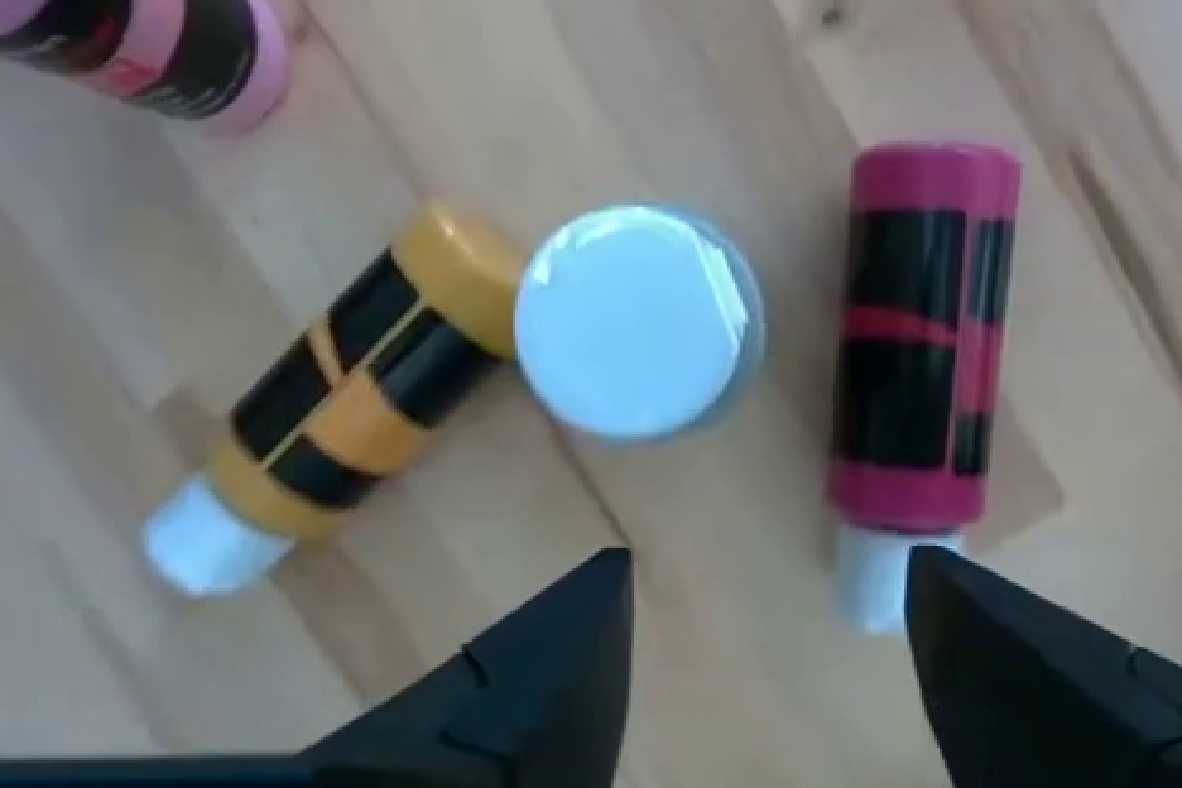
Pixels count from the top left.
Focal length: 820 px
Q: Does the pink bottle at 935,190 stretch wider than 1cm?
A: yes
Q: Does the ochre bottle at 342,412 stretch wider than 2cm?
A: yes
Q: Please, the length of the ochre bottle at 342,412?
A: 10.5cm
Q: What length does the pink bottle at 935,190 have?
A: 10.0cm
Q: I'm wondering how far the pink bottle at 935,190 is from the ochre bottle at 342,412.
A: 12.5cm
